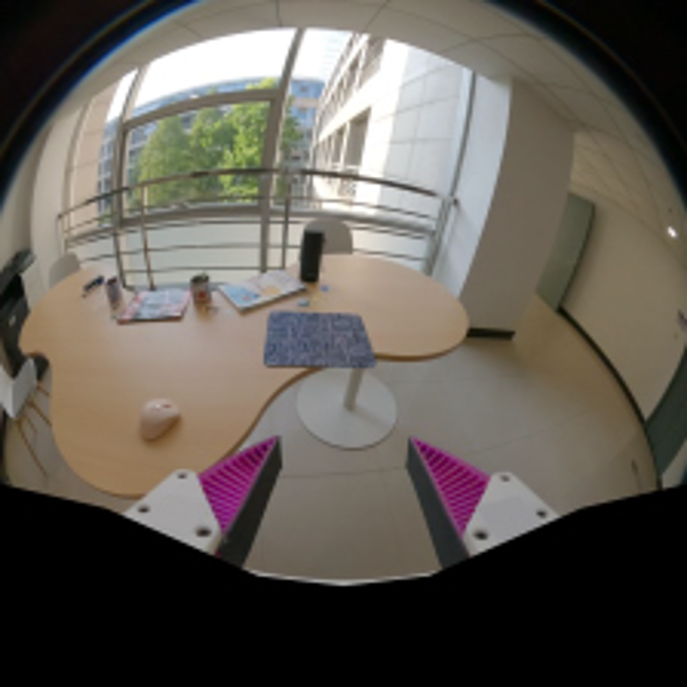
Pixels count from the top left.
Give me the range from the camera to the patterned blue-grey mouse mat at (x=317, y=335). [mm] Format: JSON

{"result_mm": 785}

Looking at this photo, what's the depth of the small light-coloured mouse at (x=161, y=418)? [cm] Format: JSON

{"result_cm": 44.6}

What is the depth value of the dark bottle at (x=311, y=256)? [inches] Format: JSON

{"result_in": 38.9}

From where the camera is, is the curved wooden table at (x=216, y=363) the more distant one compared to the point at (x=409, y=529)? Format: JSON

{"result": false}

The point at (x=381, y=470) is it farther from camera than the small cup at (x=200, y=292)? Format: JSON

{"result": true}

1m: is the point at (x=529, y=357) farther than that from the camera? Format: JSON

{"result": true}

